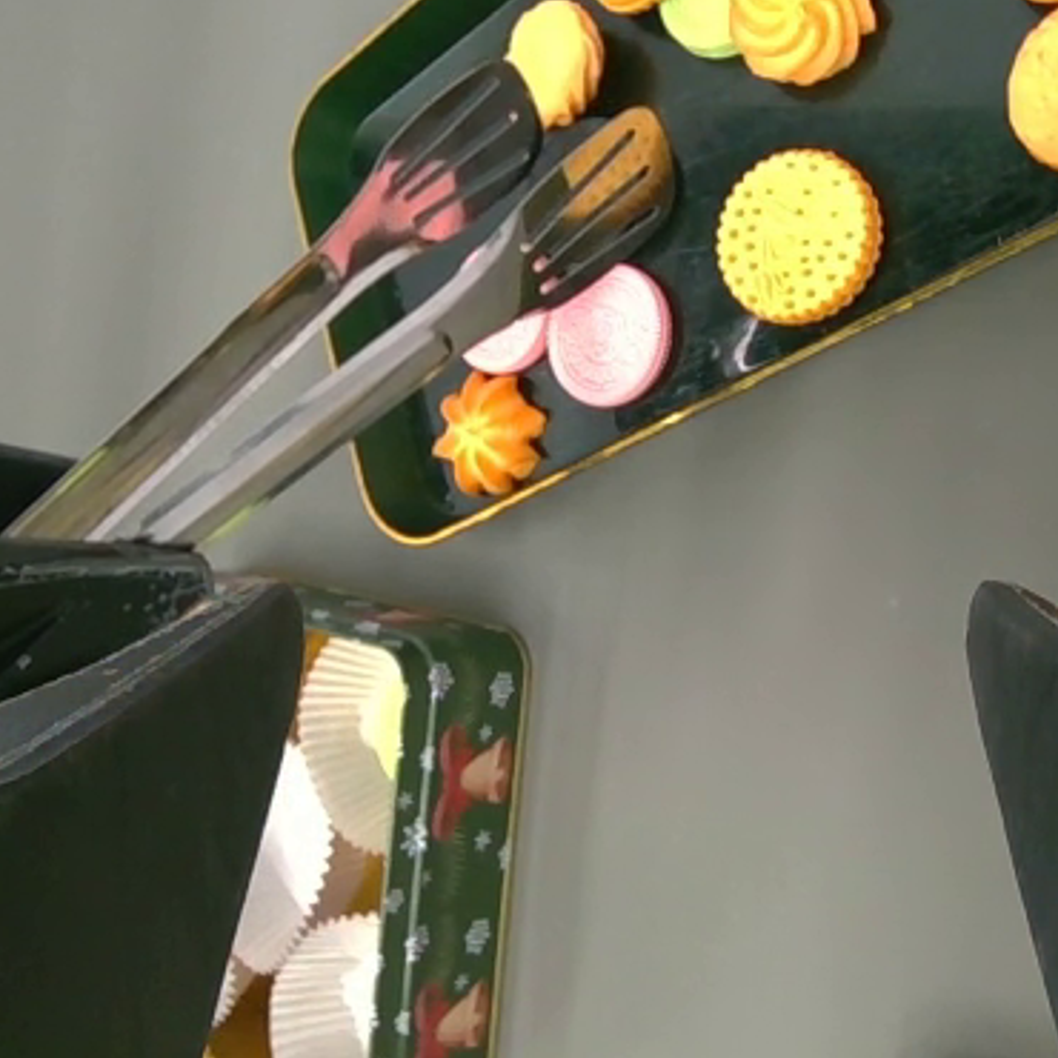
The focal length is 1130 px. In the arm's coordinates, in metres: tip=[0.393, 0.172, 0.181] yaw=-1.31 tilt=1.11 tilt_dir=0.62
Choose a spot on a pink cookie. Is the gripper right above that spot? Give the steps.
Pink cookie: pixel (613, 333)
Going straight down, the gripper lands at: (1005, 603)
Gap right in the picture: about -0.115 m
Gap up in the picture: about 0.080 m
Picture right, in the arm's axes = (cos(yaw), sin(yaw)) = (cos(-1.31), sin(-1.31)) = (0.258, -0.966)
Picture up, in the arm's axes = (-sin(yaw), cos(yaw)) = (0.966, 0.258)
Move = gap right * picture right + gap up * picture up = -0.115 * (0.258, -0.966) + 0.080 * (0.966, 0.258) = (0.048, 0.132) m
Target = tip + move = (0.393, 0.172) + (0.048, 0.132) = (0.441, 0.304) m
Distance to move = sqrt(0.048^2 + 0.132^2) = 0.140 m
Lined up (within 0.02 m)? 0.140 >= 0.02, so no
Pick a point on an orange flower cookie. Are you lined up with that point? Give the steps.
Orange flower cookie: pixel (804, 15)
Going straight down, the gripper lands at: (1005, 603)
Gap right in the picture: about -0.041 m
Gap up in the picture: about 0.156 m
Picture right, in the arm's axes = (cos(yaw), sin(yaw)) = (cos(-1.31), sin(-1.31)) = (0.258, -0.966)
Picture up, in the arm's axes = (-sin(yaw), cos(yaw)) = (0.966, 0.258)
Move = gap right * picture right + gap up * picture up = -0.041 * (0.258, -0.966) + 0.156 * (0.966, 0.258) = (0.140, 0.080) m
Target = tip + move = (0.393, 0.172) + (0.140, 0.080) = (0.533, 0.252) m
Distance to move = sqrt(0.140^2 + 0.080^2) = 0.161 m
Lined up (within 0.02 m)? 0.161 >= 0.02, so no
